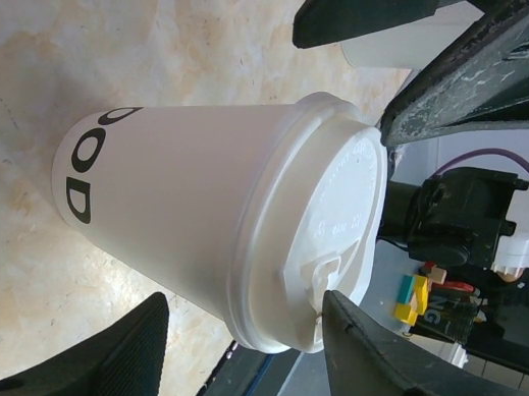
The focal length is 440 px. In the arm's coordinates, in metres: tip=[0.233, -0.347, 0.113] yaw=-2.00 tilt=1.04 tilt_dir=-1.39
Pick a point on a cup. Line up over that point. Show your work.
Cup: at (213, 214)
Where the gripper would land: (70, 241)
Error right in the picture ≈ -0.014 m (measured in the arm's xy plane; from this camera angle, the point appears right of the landing spot)
Error up in the picture ≈ 0.034 m
Picture right, in the arm's axes = (cos(yaw), sin(yaw)) = (cos(-2.00), sin(-2.00)) = (-0.416, -0.909)
Picture up, in the arm's axes = (-sin(yaw), cos(yaw)) = (0.909, -0.416)
Move = error right × picture right + error up × picture up = -0.014 × (-0.416, -0.909) + 0.034 × (0.909, -0.416) = (0.037, -0.001) m
Goal = tip + move = (0.233, -0.347) + (0.037, -0.001) = (0.270, -0.348) m
Distance to move = √(0.037² + (-0.001)²) = 0.037 m
Lined up before the move (within 0.02 m)? 0.037 ≥ 0.02, so no
